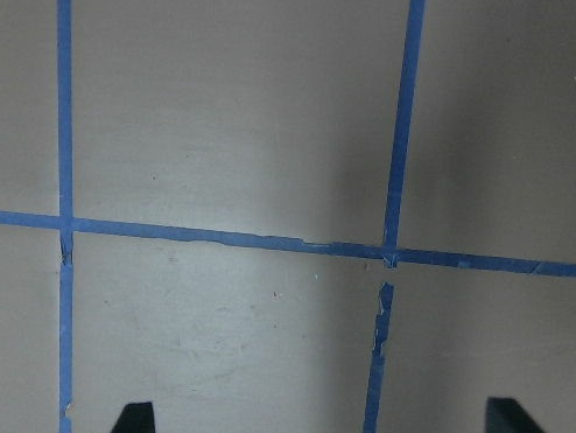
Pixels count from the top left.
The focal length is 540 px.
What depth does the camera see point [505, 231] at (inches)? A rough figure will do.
Roughly 15 inches from the viewpoint.

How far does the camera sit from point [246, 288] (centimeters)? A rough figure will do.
Roughly 40 centimeters from the viewpoint.

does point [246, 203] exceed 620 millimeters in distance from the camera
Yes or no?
no

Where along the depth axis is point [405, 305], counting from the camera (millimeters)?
Roughly 396 millimeters from the viewpoint.

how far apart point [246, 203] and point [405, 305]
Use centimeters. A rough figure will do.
Best guess: 14 centimeters.

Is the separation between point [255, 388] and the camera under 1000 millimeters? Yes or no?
yes

